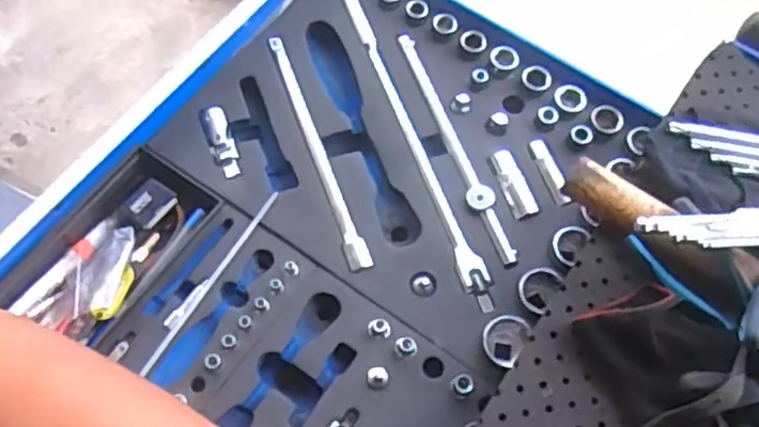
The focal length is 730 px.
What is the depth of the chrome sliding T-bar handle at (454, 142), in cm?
65.9
